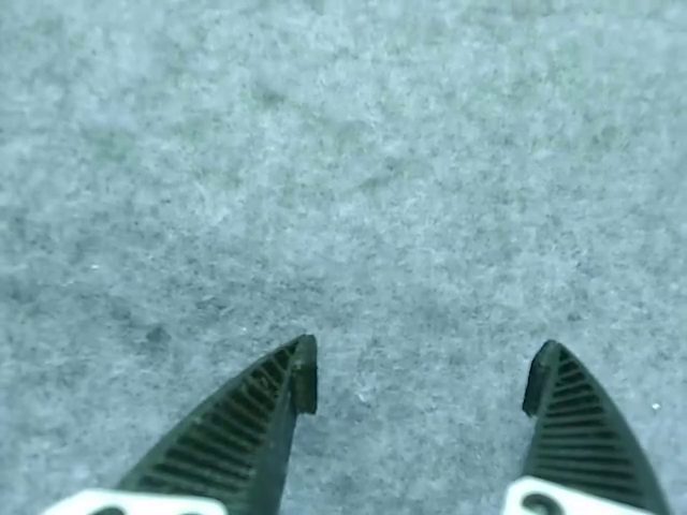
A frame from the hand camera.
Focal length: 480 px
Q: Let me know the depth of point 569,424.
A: 9.3 cm
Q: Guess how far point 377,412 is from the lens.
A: 13.4 cm
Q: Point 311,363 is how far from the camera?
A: 11.2 cm
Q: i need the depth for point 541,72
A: 14.5 cm
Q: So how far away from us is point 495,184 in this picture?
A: 14.1 cm
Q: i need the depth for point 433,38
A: 14.4 cm
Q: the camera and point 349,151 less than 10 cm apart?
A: no
